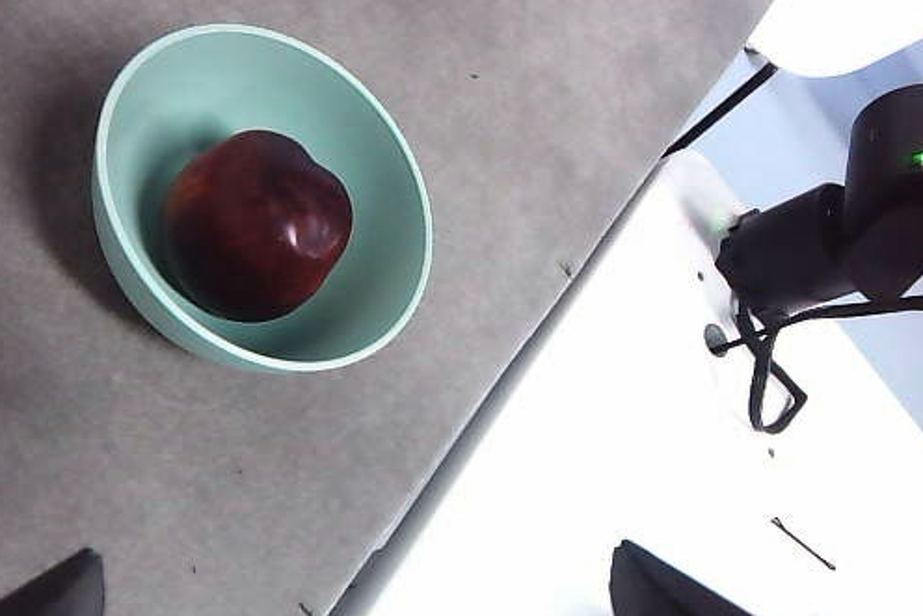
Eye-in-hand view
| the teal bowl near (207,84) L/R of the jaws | left |
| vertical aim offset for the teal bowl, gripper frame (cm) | 5.9 up |
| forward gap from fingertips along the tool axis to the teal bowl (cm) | 21.4 |
